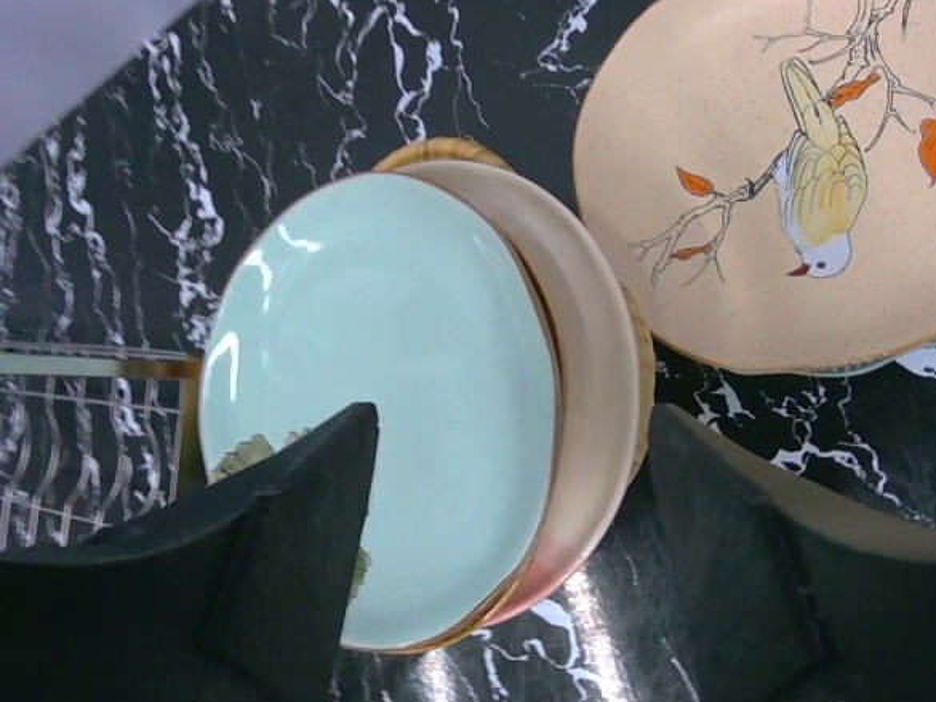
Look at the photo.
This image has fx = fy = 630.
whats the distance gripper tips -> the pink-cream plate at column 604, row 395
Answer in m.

0.096 m

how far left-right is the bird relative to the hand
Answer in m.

Right 0.131 m

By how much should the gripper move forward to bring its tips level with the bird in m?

0.159 m

